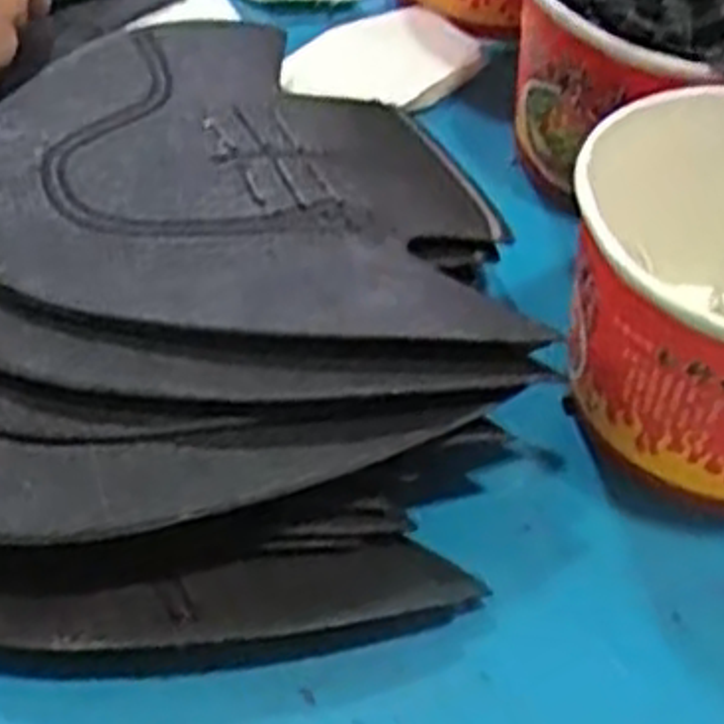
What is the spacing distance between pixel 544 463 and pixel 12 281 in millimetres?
172

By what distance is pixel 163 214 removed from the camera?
0.38m

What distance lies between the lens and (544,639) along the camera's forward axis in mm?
355

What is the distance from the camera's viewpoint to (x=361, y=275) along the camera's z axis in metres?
0.37

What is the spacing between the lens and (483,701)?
34.3cm

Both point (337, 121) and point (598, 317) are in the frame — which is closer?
point (598, 317)

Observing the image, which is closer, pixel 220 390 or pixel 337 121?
pixel 220 390

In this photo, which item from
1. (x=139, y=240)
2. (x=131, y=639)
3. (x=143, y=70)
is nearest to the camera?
(x=131, y=639)

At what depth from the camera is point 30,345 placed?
1.138 feet

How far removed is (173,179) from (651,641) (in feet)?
0.65

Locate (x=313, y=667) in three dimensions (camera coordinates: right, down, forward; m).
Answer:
(-0.013, 0.082, 0.343)

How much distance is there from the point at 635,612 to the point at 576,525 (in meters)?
0.03

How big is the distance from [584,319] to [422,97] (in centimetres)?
17.5

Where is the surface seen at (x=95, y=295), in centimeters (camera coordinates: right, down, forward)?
(-7.5, -1.9, 35.2)

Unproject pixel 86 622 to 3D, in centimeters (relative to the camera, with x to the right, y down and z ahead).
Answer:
(-7.2, 6.7, 33.0)

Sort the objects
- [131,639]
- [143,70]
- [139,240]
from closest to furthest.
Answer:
[131,639] → [139,240] → [143,70]

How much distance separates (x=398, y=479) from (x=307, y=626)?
50 mm

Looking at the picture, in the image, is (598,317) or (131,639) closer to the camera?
(131,639)

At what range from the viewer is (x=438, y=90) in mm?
530

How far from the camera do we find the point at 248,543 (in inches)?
13.38

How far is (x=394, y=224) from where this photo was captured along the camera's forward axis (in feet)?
1.31

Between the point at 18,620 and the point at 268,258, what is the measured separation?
0.403 feet

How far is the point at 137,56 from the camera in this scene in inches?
17.61
